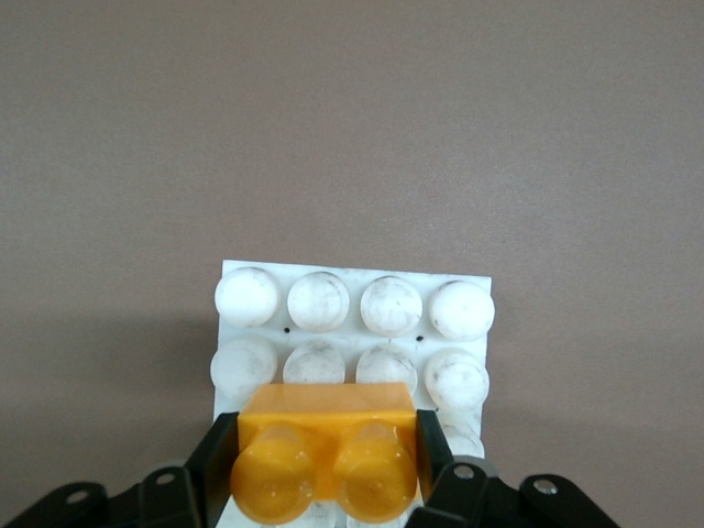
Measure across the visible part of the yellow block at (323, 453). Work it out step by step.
Real size ≈ 3.9 cm
Edge pixels: (322, 385), (324, 499)
Apparent size = √((324 − 322)² + (499 − 385)²) = 114 px
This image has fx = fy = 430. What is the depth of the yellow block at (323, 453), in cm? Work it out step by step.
Distance = focal length × real size / apparent size = 430 × 3.9 / 114 = 14.7 cm
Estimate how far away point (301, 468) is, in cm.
12.8
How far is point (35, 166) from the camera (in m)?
0.205
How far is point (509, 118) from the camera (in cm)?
20.5
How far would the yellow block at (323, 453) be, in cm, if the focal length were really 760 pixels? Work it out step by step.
Distance = focal length × real size / apparent size = 760 × 3.9 / 114 = 26.0 cm
